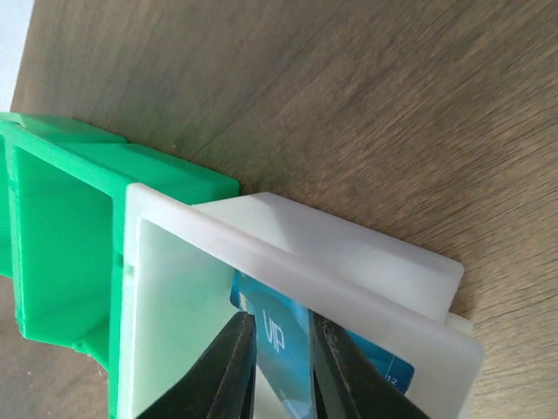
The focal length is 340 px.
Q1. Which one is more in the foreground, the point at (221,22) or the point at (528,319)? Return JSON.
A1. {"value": "point at (528,319)"}

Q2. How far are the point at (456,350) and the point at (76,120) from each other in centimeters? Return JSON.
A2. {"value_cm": 33.3}

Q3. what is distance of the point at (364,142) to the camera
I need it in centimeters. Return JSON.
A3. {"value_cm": 15.3}

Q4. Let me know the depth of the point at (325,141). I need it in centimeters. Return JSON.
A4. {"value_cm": 16.4}

